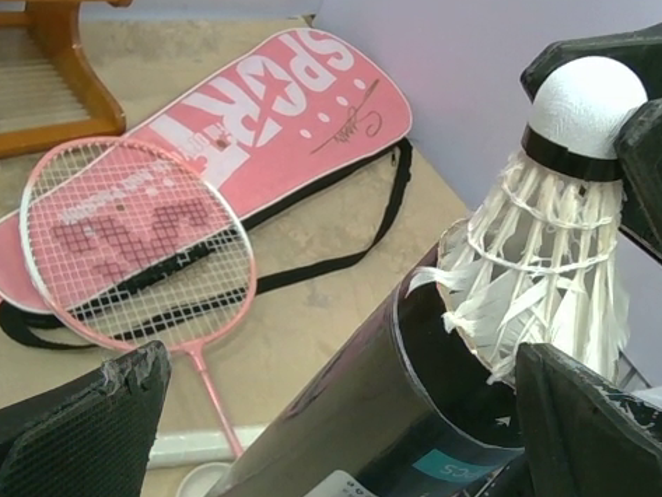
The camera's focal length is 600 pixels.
Q: Where does the white feather shuttlecock seen at (x=522, y=275) sit, left or right, with respect to the gripper?
1) left
2) right
A: 2
Q: what is distance of the white feather shuttlecock seen at (x=522, y=275) to the camera
1) 14.8 centimetres
2) 22.3 centimetres
A: 1
Q: In this picture, how far from the camera is the black shuttlecock tube?
1) 3.9 centimetres
2) 18.6 centimetres
3) 1.8 centimetres
4) 8.5 centimetres
A: 2
Q: How much lateral travel brings the tool tip in line with the black shuttlecock tube?
A: right 1.1 centimetres
